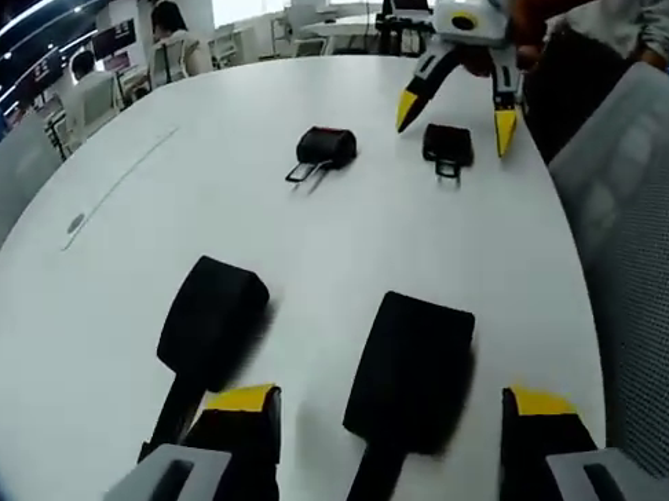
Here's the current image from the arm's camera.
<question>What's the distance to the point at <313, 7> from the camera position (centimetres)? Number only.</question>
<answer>203.8</answer>
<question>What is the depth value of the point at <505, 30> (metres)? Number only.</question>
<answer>0.190</answer>
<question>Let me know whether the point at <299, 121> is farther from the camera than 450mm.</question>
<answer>No.</answer>
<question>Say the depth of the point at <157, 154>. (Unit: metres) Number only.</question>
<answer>0.378</answer>
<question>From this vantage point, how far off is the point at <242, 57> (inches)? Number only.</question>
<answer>149.5</answer>
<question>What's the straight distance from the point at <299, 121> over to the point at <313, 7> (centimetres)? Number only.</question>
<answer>268.6</answer>
